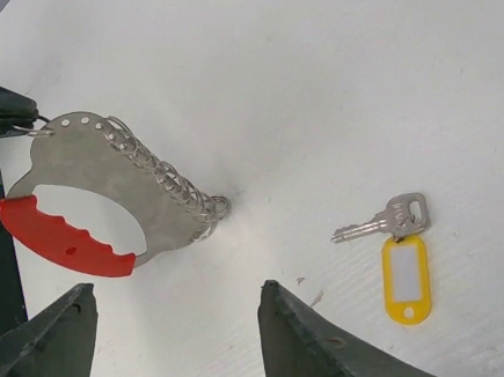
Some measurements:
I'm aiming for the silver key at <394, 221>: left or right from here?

right

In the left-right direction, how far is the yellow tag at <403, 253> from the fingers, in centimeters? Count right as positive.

11.9

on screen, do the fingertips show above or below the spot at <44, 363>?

above

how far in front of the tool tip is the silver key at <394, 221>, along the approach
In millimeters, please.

97

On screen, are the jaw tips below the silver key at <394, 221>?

yes

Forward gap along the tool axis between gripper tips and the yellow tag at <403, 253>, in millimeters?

79

